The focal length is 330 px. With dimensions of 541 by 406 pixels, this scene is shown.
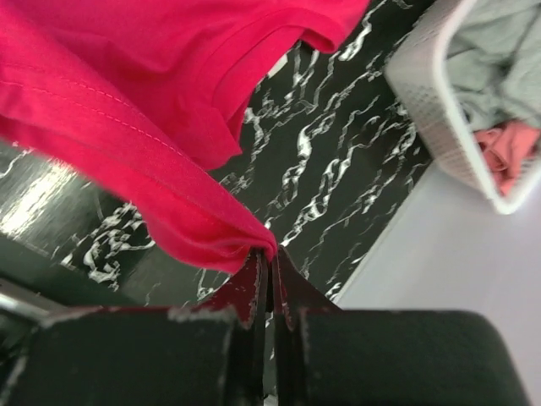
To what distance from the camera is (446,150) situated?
40.1 centimetres

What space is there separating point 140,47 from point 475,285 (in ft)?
1.420

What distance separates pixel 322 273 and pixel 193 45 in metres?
0.295

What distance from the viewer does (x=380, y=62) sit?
1.270 feet

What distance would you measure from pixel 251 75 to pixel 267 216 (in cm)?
14.7

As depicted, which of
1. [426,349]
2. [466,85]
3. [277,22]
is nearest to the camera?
[426,349]

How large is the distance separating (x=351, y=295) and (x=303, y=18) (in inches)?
13.57

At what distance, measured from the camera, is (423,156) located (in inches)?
18.03

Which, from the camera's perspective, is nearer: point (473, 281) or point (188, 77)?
point (188, 77)

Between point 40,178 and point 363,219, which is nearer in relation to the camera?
point 40,178

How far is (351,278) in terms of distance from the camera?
449 mm

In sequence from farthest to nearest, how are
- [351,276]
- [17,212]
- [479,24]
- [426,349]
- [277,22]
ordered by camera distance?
[351,276] > [479,24] > [277,22] > [17,212] > [426,349]

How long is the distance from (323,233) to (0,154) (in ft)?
1.052

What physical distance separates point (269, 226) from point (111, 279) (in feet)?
0.547

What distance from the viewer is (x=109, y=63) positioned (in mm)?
256

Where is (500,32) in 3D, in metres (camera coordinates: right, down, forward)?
(0.237, -0.182, 0.342)

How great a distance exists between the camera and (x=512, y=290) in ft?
1.191

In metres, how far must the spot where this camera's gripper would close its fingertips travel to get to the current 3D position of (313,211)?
0.249

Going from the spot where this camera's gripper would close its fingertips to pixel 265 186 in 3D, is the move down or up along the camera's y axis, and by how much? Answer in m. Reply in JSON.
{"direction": "up", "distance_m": 0.041}

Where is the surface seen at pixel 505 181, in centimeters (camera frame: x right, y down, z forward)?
(27.0, -2.9, 38.0)

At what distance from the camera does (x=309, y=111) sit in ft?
1.181

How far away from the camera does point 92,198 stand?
28.3 centimetres

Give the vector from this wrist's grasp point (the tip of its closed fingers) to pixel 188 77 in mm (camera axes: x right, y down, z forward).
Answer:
(-72, -131, 136)

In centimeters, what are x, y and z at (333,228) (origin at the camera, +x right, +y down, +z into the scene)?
(7.4, 2.8, 41.4)

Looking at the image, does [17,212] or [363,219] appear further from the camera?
[363,219]

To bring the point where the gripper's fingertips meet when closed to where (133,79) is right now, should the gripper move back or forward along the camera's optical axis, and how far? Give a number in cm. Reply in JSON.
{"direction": "forward", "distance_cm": 11.9}

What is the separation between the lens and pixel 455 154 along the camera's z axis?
0.390m
